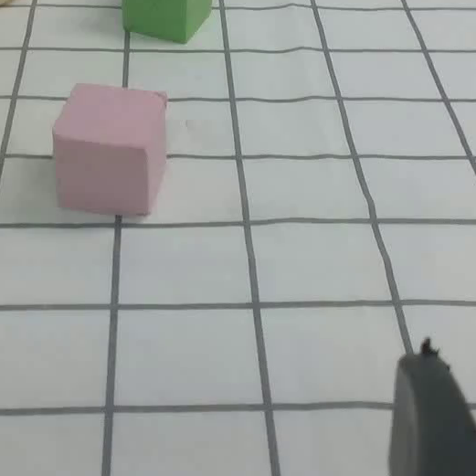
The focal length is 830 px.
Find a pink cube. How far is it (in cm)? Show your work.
Position in the image: (110, 125)
Edge pixels: (106, 213), (112, 87)
Size in pixels = sqrt((112 - 106)^2 + (213 - 87)^2) = 126 px
True size: about 4.6 cm
Distance = focal length * true size / size in pixels = 830 * 4.6 / 126 = 30.3 cm
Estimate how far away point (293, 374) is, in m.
0.257
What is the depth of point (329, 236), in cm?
30.2
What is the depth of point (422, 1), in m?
0.426
